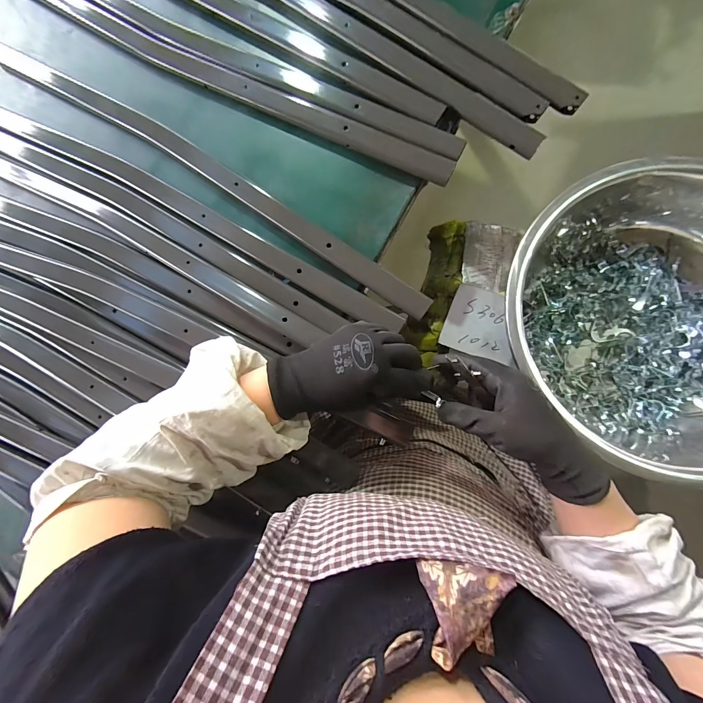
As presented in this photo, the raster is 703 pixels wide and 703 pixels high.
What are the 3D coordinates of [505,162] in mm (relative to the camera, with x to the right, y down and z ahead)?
(528, -649, 1134)

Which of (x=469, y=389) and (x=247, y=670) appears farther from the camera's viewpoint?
(x=469, y=389)

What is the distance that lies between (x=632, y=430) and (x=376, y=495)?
0.41 meters

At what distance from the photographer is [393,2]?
422 millimetres

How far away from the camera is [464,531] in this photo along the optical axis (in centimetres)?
23.4

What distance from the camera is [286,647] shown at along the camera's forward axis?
0.550 feet

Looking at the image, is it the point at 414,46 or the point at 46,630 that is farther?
the point at 414,46

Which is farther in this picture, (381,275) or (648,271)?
(648,271)

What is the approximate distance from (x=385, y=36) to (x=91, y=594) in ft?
2.00

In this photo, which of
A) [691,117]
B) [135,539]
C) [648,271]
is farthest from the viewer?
[691,117]

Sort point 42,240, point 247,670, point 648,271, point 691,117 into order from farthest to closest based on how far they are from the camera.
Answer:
point 691,117 → point 648,271 → point 42,240 → point 247,670

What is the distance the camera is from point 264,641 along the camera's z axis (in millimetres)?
167

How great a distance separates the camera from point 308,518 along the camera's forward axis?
0.24 meters

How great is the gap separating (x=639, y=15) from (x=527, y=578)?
172.3cm

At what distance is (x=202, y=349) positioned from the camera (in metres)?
0.33

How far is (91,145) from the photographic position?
437 mm

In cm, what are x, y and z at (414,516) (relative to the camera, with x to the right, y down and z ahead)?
(4.6, 12.2, 24.1)

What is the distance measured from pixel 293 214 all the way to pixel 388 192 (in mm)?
120

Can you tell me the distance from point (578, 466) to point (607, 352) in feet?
0.92

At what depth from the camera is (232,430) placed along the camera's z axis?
0.27m

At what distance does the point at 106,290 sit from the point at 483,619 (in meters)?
0.49

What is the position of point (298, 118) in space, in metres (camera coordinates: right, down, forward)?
(-0.067, -0.294, 0.411)

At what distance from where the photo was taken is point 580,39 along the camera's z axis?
113.8 cm
